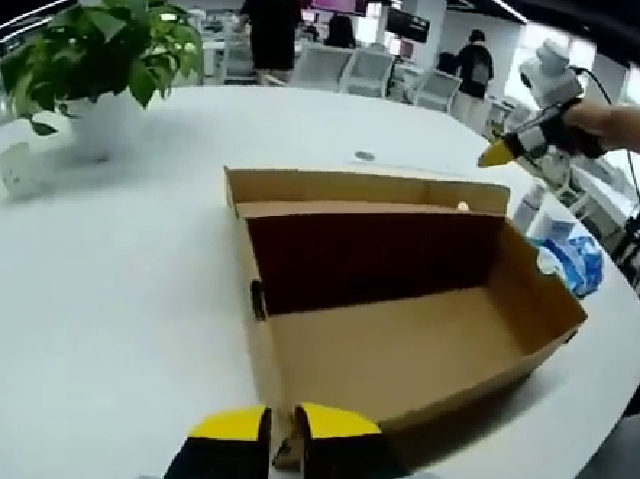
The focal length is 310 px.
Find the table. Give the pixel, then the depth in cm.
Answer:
(28, 317), 18.6 cm

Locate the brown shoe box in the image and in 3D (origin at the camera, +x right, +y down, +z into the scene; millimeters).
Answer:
[404, 339], at (79, 88, 260)

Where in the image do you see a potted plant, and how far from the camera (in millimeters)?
(109,49), 285 millimeters

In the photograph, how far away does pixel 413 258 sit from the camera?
29.3 cm

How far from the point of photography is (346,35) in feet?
7.891

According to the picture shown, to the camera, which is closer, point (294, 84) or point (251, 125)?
point (251, 125)

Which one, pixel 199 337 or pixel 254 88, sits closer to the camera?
pixel 199 337

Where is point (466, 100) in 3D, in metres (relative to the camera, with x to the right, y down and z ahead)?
(1.736, -1.639, 3.012)

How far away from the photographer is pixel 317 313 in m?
0.266

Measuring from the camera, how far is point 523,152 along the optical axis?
0.294 meters

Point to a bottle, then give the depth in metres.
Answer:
(530, 201), 0.383 metres

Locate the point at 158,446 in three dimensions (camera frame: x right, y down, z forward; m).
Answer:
(-0.107, 0.139, 0.150)

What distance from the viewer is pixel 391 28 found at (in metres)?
3.057

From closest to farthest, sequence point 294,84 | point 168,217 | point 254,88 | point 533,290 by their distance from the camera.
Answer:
1. point 533,290
2. point 168,217
3. point 254,88
4. point 294,84

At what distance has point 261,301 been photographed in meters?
0.169

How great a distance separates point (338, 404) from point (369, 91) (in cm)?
291.9

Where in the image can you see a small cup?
(15, 170)

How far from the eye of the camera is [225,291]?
26.7 cm

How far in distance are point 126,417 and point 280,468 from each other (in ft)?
0.381

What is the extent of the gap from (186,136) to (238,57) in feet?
8.657

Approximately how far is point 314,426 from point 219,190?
36.1 centimetres

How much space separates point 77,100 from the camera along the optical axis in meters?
0.315
